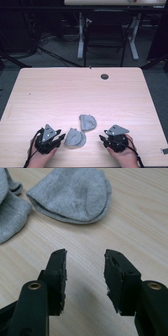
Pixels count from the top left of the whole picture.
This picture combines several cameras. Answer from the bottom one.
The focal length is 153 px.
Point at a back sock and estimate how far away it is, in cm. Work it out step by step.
Pixel: (71, 192)
Endpoints: (27, 196), (110, 196)
Size in pixels = 110 - 27 = 83 px
Physical size ~ 8.6 cm
Distance from the camera = focal length * physical size / size in pixels = 153 * 8.6 / 83 = 15.9 cm
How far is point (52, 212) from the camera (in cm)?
16.2
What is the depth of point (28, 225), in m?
0.159
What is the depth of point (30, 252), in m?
0.143
